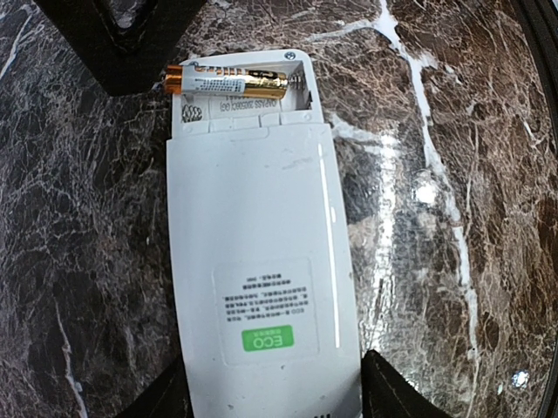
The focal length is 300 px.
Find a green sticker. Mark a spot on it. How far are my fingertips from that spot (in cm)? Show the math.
Where the fingertips would meet: pixel (278, 368), depth: about 9.2 cm
Green sticker: pixel (277, 337), depth: about 8.1 cm
Forward = object depth - fingertip depth = 8.1 - 9.2 = -1.1 cm
Right of the fingertips: about -0.1 cm
Down from the fingertips: about -1.7 cm
Straight-line distance = sqrt(forward^2 + right^2 + down^2) = sqrt((-1.1)^2 + (-0.1)^2 + (-1.7)^2) = 2.0 cm
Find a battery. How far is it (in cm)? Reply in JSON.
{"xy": [183, 78], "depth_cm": 8.9}
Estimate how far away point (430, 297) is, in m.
0.101
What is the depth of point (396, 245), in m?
0.104
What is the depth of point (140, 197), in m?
0.106
